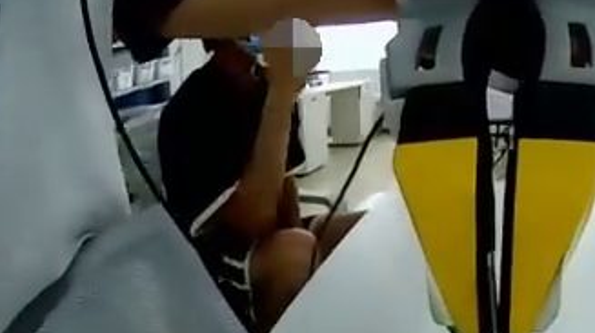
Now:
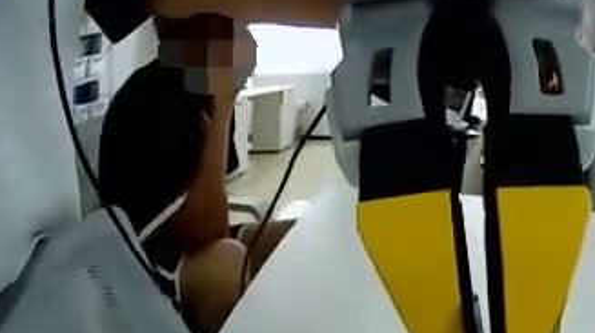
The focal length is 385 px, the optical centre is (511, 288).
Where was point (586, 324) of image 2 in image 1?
out of view
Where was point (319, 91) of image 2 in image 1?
hidden
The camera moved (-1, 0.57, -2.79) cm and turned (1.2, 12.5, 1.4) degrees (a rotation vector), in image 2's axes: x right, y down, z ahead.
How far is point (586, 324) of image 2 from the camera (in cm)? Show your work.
Match in image 1: out of view, so can't triangulate
Estimated depth ≈ 42.4 cm
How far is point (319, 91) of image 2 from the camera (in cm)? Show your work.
Match in image 1: hidden, so can't triangulate
Estimated depth ≈ 353.0 cm
